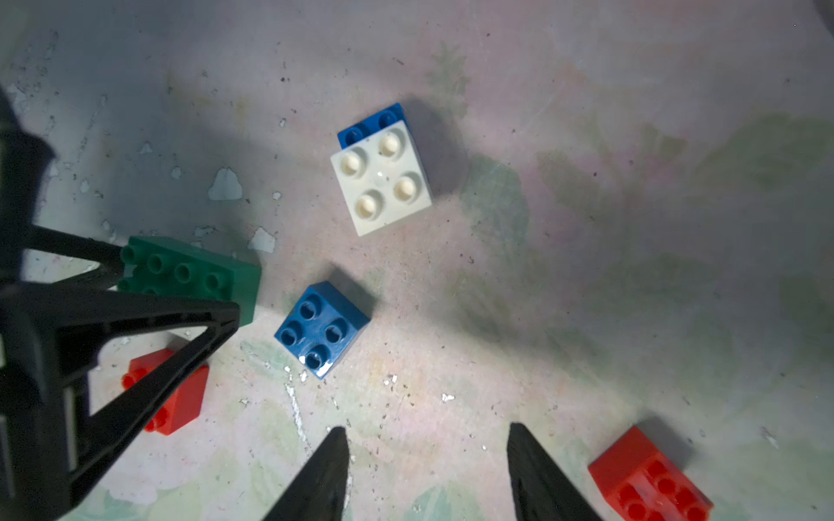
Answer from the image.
the blue lego brick at column 322, row 326 lateral offset from jaws: left: 2 in
Cam view up-or-down from the gripper's centerline for the white square brick at column 378, row 169: up
tool-frame move to the green brick at column 175, row 268: left: 5 in; up: 1 in; forward: 3 in
the white square brick at column 378, row 169 side relative to gripper (left/right): left
the blue lego brick at column 322, row 326 forward separation from the jaw tips along the approach axis: 2 in
the white square brick at column 378, row 169 ahead of fingertips along the tool axis: 2 in
